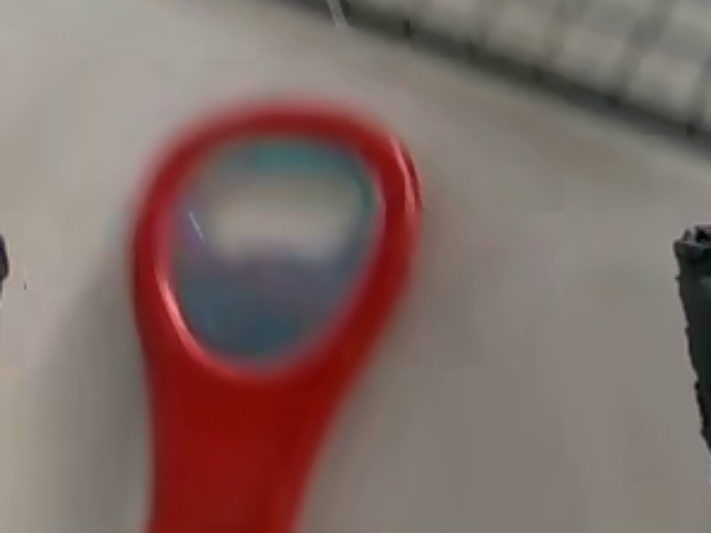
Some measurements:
How far does the red bottle opener seen at (249, 382) lie from the point of view of this shot in millimetres? Answer: Close to 137mm.
Looking at this photo, what's the depth of the spot at pixel (642, 182) in millimetres? Answer: I'd estimate 149mm.
How much more distant from the viewpoint is the spot at pixel (586, 6) than the spot at pixel (333, 447) in millimetres? Answer: Just about 30mm.
Estimate the distance from the camera to the spot at pixel (410, 85). Answer in millimetres. Answer: 161mm, roughly.
Looking at this photo, what's the depth of the spot at pixel (377, 179) in millimetres? Answer: 151mm or so.
Find the depth of the spot at pixel (403, 365). Answer in millimetres. Answer: Depth: 138mm.
